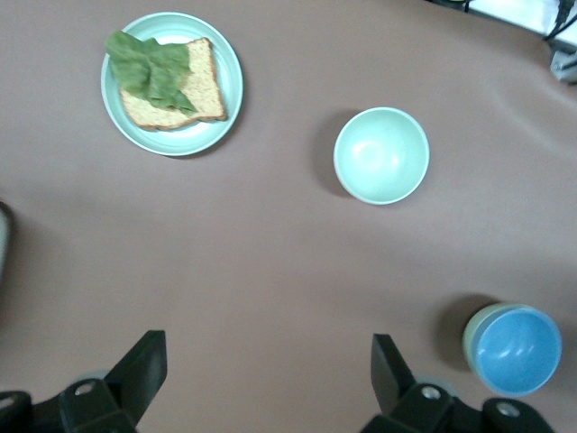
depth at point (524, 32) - 53.5 cm.
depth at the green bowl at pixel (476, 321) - 53.7 cm.
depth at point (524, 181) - 56.0 cm.
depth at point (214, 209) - 54.4 cm.
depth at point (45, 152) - 52.4 cm.
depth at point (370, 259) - 56.3 cm.
